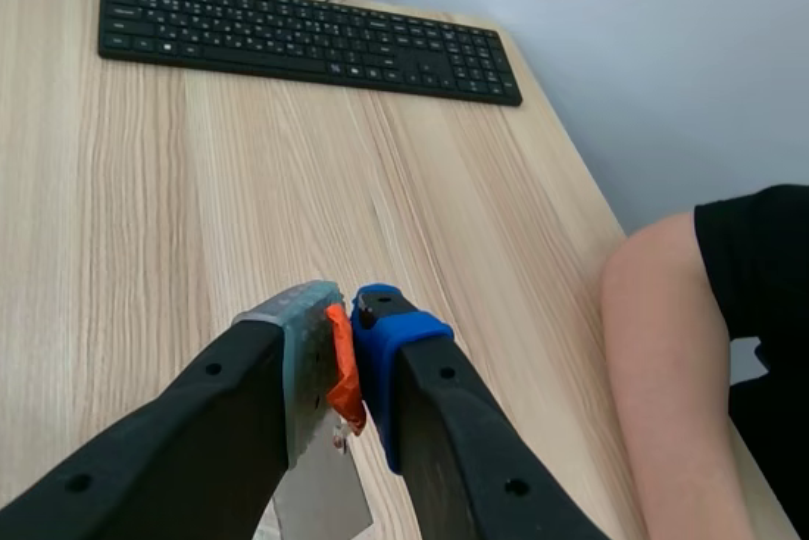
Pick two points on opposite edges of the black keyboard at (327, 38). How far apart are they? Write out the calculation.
True size ≈ 41.3 cm
Endpoints: (98, 12), (509, 59)
Size in pixels = √((509 − 98)² + (59 − 12)²) = 414 px
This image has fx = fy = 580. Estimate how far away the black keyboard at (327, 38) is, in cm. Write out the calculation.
Distance = focal length × true size / size in pixels = 580 × 41.3 / 414 = 57.9 cm
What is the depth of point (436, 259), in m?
0.47
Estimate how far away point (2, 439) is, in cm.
30.3
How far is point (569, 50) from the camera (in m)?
0.69
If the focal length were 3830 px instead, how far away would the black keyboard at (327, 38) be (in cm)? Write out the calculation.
Distance = focal length × true size / size in pixels = 3830 × 41.3 / 414 = 382.1 cm
